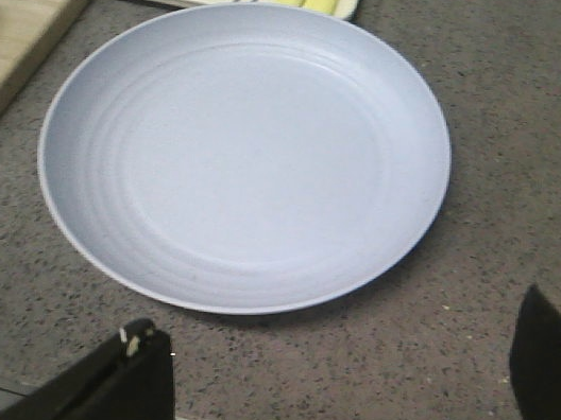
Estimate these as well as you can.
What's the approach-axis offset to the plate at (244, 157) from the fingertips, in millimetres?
About 212 millimetres.

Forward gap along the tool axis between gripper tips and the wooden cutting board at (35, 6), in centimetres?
About 29.0 centimetres.

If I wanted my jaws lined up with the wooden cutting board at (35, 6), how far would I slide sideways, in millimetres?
Left by 207 millimetres.

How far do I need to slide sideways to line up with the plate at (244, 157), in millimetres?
Left by 55 millimetres.

